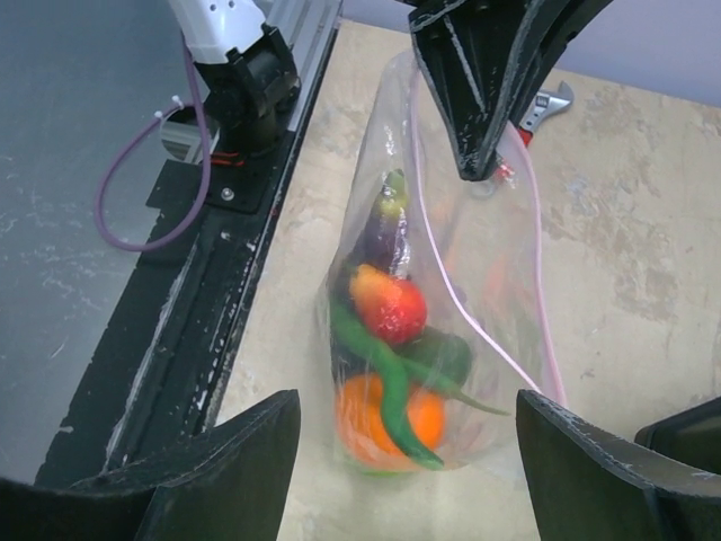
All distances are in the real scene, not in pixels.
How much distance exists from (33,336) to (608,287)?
0.610 metres

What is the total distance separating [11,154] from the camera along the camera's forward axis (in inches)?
22.88

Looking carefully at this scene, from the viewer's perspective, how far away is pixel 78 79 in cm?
63.6

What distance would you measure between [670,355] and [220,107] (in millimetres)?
563

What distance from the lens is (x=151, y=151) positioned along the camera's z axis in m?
0.595

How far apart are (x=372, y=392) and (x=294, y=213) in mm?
297

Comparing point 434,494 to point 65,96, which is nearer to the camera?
point 434,494

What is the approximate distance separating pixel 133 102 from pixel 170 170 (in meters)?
0.116

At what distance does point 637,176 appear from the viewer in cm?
63.9

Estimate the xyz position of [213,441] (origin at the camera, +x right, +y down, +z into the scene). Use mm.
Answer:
(-30, 35, 103)

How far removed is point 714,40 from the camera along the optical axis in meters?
0.645

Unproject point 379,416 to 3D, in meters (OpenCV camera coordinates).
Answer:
(0.013, 0.094, 0.315)

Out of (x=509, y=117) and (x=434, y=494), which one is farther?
(x=434, y=494)

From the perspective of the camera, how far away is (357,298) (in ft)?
1.286

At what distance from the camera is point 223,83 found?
0.489 meters

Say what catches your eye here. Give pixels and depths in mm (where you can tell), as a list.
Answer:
- eggplant [386,240]
- red fruit [393,307]: 385 mm

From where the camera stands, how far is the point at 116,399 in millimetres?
470

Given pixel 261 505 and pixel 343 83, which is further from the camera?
pixel 343 83
